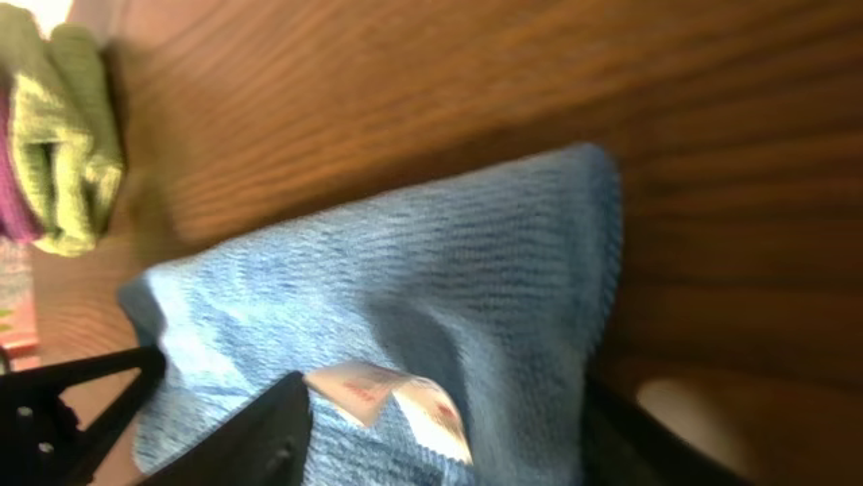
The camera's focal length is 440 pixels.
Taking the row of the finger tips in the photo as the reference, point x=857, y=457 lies below it.
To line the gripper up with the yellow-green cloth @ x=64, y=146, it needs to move 25 centimeters left.
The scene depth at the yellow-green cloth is 29 centimeters.
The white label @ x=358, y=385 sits 2 centimeters from the gripper's fingertips.
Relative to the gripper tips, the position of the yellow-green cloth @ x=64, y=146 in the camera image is higher.
